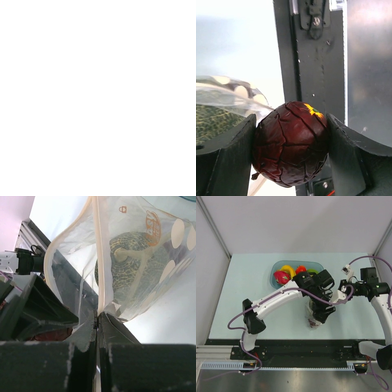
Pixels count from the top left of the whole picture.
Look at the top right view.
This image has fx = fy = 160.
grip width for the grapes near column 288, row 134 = 5.8 cm.
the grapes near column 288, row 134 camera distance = 10.7 cm.
